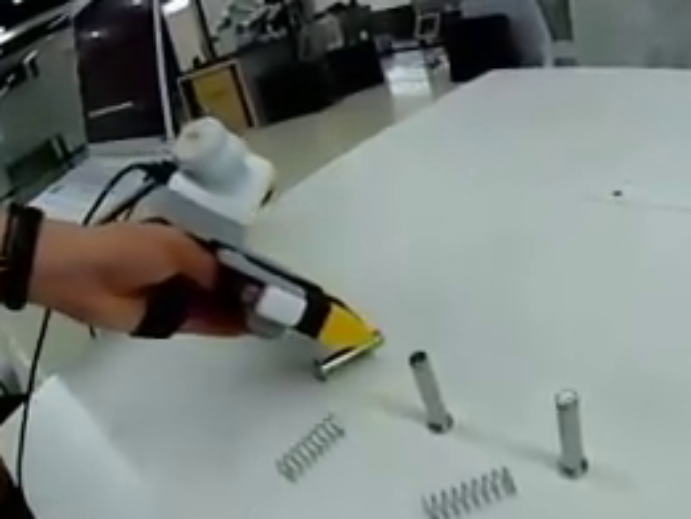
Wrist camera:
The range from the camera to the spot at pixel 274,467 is 14.1 inches.
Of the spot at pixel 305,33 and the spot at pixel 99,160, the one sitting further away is the spot at pixel 305,33.
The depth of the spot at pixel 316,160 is 139.5 inches.
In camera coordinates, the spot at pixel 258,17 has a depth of 197.9 inches.
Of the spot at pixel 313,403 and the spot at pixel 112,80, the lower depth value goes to the spot at pixel 313,403.
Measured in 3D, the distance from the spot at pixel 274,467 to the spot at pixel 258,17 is 210.5 inches.
